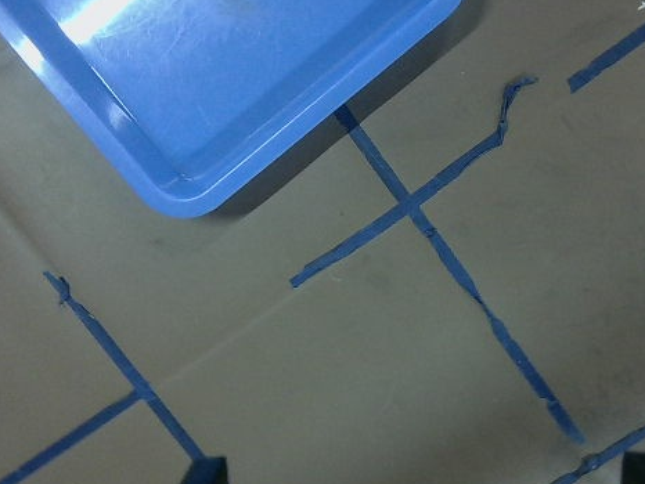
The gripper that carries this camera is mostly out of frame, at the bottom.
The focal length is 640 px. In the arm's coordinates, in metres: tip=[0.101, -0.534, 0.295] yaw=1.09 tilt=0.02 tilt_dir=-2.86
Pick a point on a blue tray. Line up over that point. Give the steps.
Blue tray: at (197, 33)
Spot straight below the gripper: (397, 277)
Offset right in the picture: about -0.133 m
Offset up in the picture: about 0.172 m
Picture right, in the arm's axes = (cos(yaw), sin(yaw)) = (cos(1.09), sin(1.09)) = (0.462, 0.887)
Picture up, in the arm's axes = (-sin(yaw), cos(yaw)) = (-0.887, 0.462)
Move = offset right * picture right + offset up * picture up = -0.133 * (0.462, 0.887) + 0.172 * (-0.887, 0.462) = (-0.214, -0.039) m
Goal = tip + move = (0.101, -0.534) + (-0.214, -0.039) = (-0.113, -0.573) m
Length of the move = sqrt((-0.214)^2 + (-0.039)^2) = 0.218 m
Lined up to begin with (within 0.02 m)? 0.218 >= 0.02, so no
